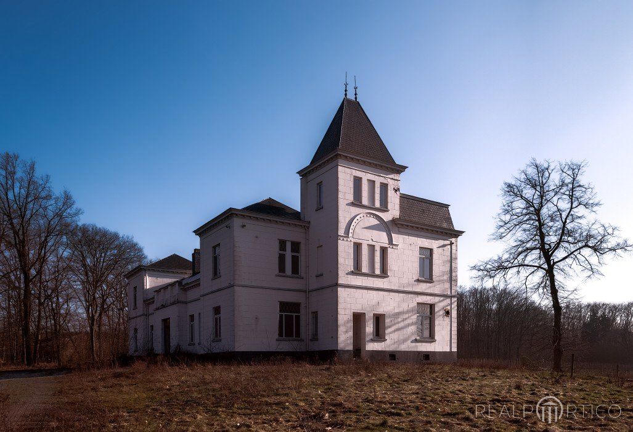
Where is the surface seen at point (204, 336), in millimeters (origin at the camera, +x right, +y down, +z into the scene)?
(-6721, 7183, 30109)

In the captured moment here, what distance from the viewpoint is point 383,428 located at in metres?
10.4

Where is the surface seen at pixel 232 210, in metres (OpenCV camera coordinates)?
(-4.48, -0.28, 26.66)

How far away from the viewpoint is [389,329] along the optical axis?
91.8ft

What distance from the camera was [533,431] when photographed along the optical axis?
1018cm

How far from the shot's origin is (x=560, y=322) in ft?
86.0

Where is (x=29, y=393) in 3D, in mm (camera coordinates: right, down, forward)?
(-9785, 6050, 17156)

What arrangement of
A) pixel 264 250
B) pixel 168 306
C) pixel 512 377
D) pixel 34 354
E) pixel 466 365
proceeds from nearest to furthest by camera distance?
pixel 512 377 < pixel 466 365 < pixel 264 250 < pixel 168 306 < pixel 34 354

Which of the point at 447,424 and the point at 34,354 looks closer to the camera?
the point at 447,424

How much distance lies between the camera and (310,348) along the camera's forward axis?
90.7 ft

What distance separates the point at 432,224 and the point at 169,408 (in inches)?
868

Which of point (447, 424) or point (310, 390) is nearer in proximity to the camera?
point (447, 424)

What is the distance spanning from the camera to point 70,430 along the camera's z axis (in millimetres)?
10266

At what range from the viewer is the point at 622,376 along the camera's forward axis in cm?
2072

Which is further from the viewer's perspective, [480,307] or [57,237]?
[480,307]

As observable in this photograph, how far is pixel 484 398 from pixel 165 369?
1366 cm

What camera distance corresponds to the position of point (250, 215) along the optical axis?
89.4ft

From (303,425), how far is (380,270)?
59.6ft

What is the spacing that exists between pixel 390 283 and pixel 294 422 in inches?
710

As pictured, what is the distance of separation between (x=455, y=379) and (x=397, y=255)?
475 inches

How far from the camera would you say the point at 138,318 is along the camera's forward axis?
4456 cm

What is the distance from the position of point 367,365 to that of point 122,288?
40.7 meters

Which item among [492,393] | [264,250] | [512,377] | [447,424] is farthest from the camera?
[264,250]
